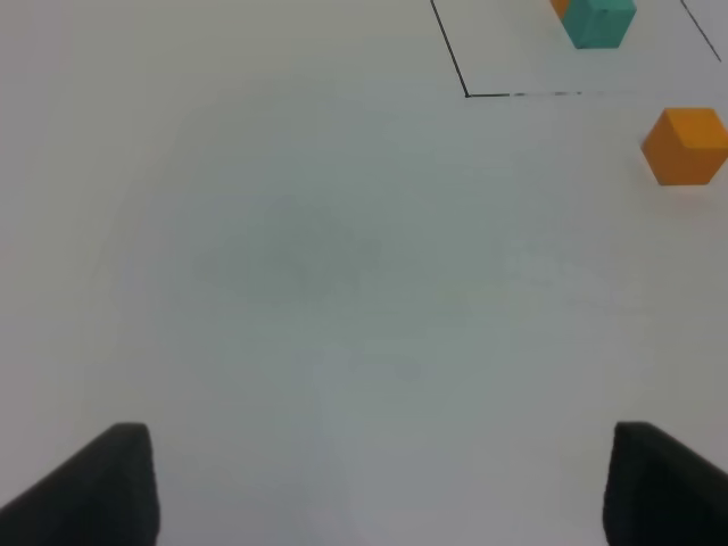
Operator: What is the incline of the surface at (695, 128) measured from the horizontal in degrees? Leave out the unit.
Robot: 2
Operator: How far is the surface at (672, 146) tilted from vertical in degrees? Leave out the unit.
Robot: 0
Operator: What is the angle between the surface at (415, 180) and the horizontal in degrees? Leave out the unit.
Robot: 0
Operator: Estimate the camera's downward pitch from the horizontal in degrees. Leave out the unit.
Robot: 56
